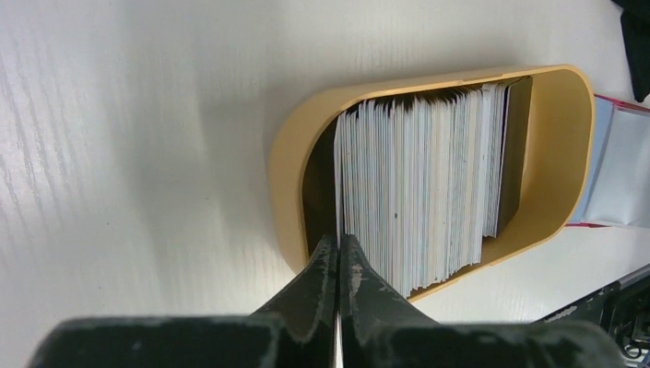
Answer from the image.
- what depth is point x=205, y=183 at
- Looks like 17.3 centimeters.
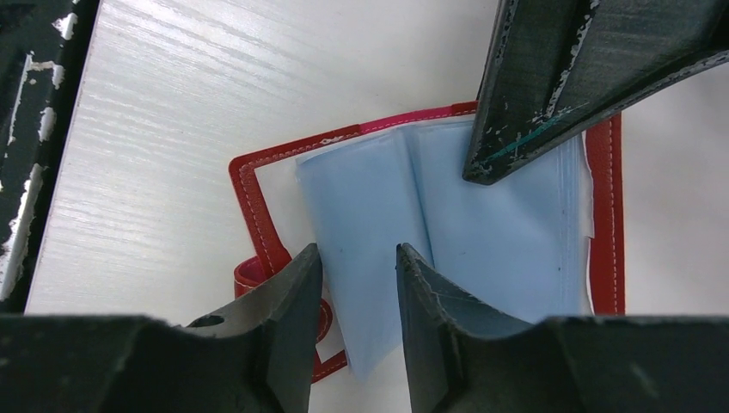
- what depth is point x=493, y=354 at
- Looks like 4.6 centimeters.
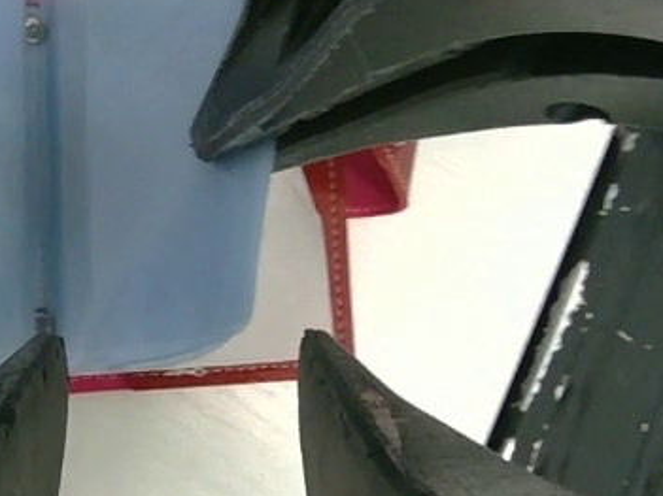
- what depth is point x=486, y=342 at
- Looks like 23.4 centimeters.
